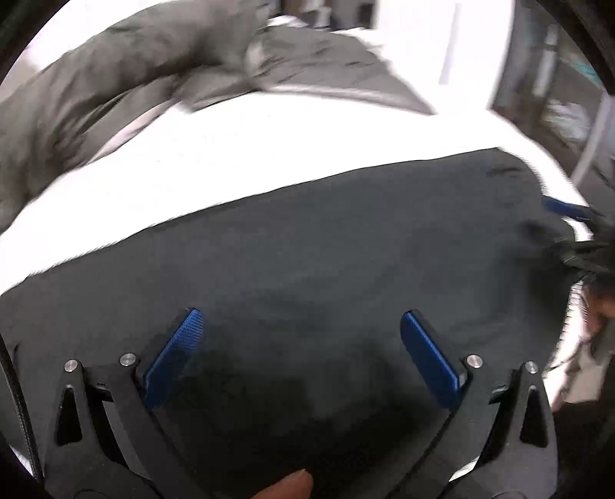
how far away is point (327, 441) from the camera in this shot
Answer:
Approx. 0.109 meters
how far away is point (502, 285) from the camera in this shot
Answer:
Approx. 0.168 meters
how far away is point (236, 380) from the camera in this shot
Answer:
Approx. 0.133 meters
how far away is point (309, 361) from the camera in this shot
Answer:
Approx. 0.143 meters
